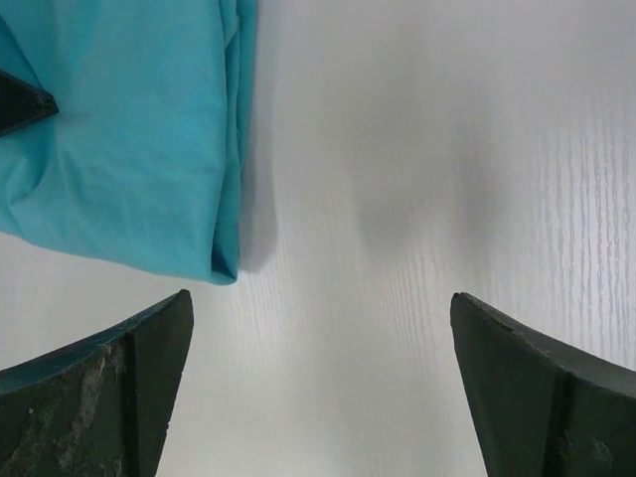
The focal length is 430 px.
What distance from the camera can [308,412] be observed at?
29.3 cm

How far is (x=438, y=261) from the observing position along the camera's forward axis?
244 mm

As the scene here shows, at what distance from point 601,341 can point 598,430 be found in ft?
0.608

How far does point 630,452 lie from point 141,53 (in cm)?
30.5

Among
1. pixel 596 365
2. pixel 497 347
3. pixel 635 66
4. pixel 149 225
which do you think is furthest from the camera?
pixel 149 225

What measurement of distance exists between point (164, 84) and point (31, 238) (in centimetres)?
16.6

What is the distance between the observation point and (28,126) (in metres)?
0.304

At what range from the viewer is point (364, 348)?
0.886ft

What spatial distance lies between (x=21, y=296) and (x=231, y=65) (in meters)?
0.289

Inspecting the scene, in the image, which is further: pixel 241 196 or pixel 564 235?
pixel 241 196

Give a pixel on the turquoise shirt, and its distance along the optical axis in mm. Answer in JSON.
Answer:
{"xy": [119, 129], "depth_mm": 283}

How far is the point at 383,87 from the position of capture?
0.784 ft

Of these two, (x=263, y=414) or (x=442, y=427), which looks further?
(x=263, y=414)

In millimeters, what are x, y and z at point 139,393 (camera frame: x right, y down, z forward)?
(-44, 38, 107)

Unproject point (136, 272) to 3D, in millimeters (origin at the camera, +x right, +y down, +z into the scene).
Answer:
(-137, 26, 328)

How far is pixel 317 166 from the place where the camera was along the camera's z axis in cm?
26.1

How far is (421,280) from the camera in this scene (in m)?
0.249

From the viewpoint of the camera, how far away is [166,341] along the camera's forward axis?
0.124 metres
